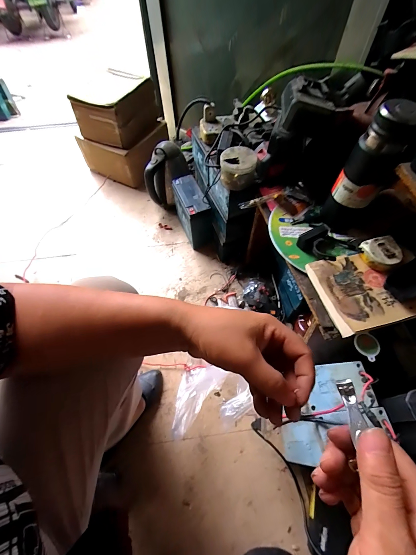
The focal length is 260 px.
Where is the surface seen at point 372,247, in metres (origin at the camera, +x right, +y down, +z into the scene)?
(0.319, -0.059, 0.506)

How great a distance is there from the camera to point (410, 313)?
0.458 m

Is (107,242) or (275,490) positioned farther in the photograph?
(107,242)

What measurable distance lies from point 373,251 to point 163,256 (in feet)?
2.098

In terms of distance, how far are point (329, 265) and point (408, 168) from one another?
0.909 feet

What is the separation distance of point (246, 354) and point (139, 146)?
3.107 ft

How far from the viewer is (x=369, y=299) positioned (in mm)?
472

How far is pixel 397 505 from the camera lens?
14.3 centimetres

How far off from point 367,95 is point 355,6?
6.87 inches

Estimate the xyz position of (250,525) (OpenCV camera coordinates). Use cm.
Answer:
(8.8, 51.5, 54.3)

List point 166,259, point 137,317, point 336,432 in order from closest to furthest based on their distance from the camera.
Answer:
1. point 336,432
2. point 137,317
3. point 166,259

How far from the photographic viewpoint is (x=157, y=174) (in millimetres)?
845

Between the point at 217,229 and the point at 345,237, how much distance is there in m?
0.374

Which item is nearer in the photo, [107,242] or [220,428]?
[220,428]

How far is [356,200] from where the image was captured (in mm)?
505

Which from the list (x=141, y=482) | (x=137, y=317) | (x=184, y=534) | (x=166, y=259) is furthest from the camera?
(x=166, y=259)

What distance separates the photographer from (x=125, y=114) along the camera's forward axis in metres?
0.912

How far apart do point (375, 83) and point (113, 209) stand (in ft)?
2.918

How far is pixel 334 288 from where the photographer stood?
1.583 ft

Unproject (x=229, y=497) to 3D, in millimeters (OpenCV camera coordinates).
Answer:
(46, 479, 568)

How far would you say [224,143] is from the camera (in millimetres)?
695

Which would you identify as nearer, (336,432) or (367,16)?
(336,432)

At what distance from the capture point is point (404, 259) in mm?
493
